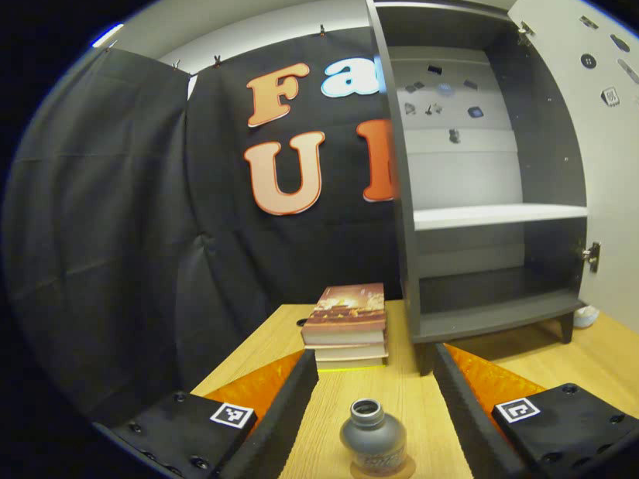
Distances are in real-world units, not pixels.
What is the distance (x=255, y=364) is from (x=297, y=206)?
0.60 m

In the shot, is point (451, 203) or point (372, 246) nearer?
point (451, 203)

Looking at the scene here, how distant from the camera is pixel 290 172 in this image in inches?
34.79

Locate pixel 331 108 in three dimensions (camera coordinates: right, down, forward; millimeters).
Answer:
(16, -545, 809)

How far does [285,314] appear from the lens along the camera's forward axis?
0.87m

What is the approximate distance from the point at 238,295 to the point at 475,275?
900 mm

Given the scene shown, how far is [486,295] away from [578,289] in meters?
0.22

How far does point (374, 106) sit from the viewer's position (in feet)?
2.49

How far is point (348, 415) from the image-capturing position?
0.34m

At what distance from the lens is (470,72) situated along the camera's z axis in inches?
19.08

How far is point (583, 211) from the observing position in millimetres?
244

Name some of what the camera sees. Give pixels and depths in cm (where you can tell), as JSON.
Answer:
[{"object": "silver bottle", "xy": [373, 444]}, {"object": "wooden table", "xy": [603, 361]}, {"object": "grey cabinet", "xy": [486, 191], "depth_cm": 54.6}]

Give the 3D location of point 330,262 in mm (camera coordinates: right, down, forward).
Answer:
(37, 94, 894)

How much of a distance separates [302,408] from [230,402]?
0.04 meters

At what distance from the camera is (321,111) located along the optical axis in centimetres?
82.0

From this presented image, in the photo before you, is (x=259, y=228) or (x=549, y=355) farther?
(x=259, y=228)

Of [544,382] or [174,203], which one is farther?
[174,203]

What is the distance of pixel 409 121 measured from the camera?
0.58 m
